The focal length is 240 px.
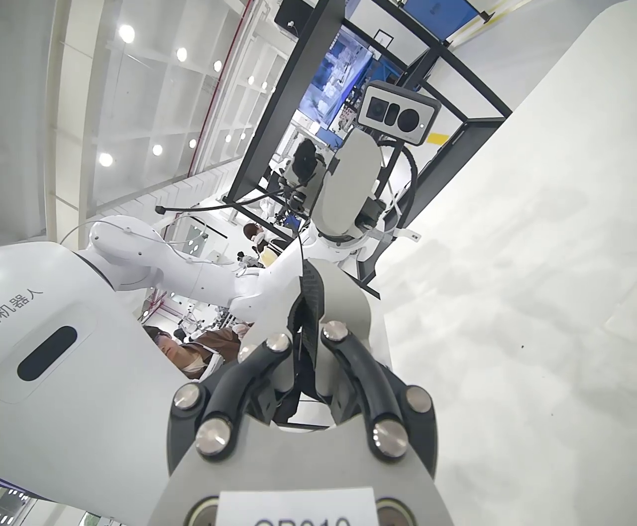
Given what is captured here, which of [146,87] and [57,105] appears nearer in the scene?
[57,105]

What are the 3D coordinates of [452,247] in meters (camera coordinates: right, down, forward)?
(0.218, -0.010, 0.366)

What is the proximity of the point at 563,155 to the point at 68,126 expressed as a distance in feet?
11.11

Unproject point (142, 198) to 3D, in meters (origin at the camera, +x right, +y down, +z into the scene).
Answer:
(-2.462, -0.796, 3.412)

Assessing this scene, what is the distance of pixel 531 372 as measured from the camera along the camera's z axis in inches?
7.55

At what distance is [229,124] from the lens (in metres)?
4.75

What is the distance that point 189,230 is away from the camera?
4538mm

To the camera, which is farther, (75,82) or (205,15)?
(205,15)

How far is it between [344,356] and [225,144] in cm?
562.5

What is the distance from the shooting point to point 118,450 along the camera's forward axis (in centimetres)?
25.8

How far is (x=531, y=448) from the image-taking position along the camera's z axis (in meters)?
0.16

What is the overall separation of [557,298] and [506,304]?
48 mm

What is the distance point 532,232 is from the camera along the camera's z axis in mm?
256

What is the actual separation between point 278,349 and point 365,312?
3.6 centimetres

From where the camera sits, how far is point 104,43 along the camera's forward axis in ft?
6.21

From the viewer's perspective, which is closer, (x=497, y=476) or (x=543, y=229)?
(x=497, y=476)

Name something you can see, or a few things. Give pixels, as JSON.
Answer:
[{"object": "strip", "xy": [302, 251]}]

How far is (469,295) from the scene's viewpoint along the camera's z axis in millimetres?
294
